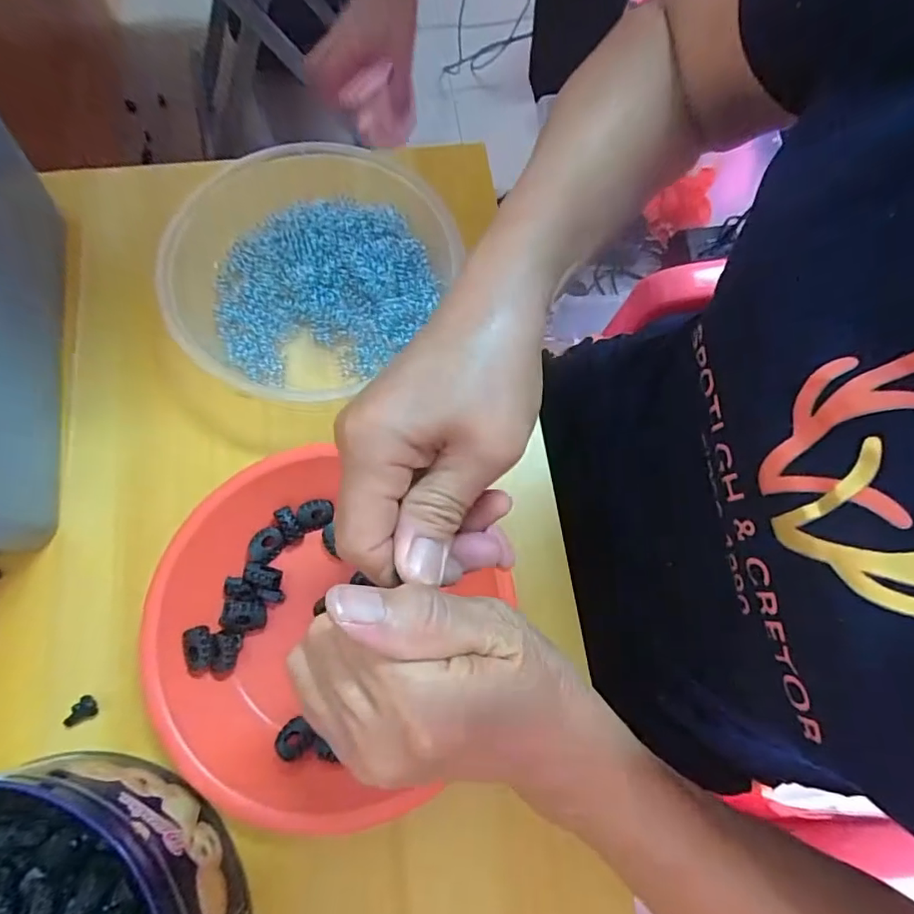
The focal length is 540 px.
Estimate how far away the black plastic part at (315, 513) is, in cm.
32.9
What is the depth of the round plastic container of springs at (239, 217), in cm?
36.6
